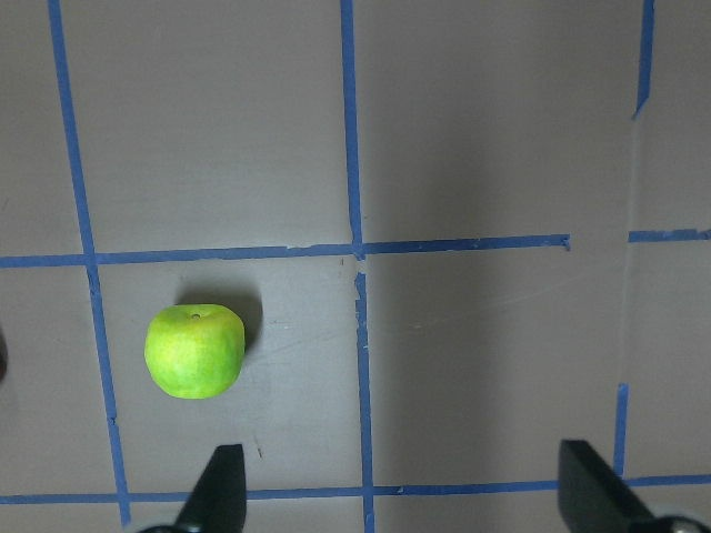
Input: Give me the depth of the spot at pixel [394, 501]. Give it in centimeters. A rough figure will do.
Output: 50 cm
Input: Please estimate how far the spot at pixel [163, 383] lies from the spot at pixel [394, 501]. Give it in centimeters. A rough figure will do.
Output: 25 cm
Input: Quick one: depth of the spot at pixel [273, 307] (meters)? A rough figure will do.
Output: 0.47 m
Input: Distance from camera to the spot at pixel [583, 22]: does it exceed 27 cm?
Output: yes
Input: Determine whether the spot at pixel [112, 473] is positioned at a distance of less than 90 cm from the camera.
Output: yes
